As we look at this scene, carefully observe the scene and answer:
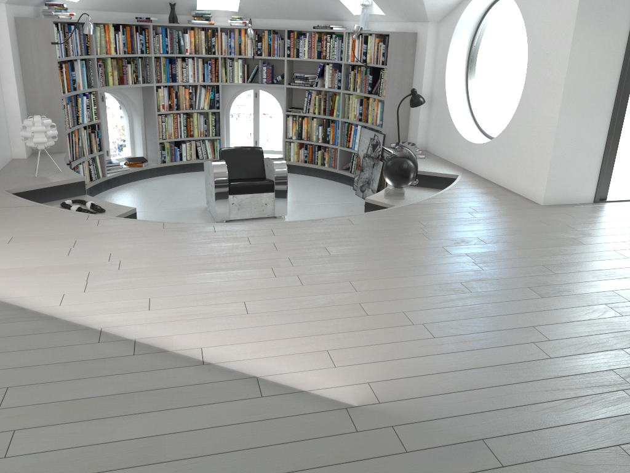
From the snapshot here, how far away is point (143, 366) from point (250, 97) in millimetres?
30796

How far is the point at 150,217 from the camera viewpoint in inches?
239

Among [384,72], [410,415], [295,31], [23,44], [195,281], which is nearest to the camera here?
[410,415]

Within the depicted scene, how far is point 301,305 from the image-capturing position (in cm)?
280

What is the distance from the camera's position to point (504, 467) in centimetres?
180

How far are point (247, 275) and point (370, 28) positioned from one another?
515 centimetres

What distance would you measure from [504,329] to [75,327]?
2034 millimetres

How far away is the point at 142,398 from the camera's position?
6.77 ft

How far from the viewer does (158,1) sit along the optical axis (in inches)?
283

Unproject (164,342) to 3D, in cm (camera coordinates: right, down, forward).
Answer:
(-67, 54, 244)

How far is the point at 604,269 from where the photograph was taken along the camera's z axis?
3390 millimetres

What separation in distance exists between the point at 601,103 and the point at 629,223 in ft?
3.32

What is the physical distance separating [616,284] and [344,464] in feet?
7.25

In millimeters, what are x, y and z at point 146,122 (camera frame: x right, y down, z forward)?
(-2373, -1370, 7690)

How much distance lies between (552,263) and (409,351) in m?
1.52

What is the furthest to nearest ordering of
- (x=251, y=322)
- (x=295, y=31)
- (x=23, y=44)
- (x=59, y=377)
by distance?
(x=295, y=31) → (x=23, y=44) → (x=251, y=322) → (x=59, y=377)

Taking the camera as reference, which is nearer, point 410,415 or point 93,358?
point 410,415

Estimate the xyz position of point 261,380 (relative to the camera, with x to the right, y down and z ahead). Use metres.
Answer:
(-0.21, 0.65, 2.19)

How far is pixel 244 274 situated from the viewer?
313 cm

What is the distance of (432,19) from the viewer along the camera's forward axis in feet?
20.1

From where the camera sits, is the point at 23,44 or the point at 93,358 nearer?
the point at 93,358

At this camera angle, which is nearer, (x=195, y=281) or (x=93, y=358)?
(x=93, y=358)

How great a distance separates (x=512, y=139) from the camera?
501cm
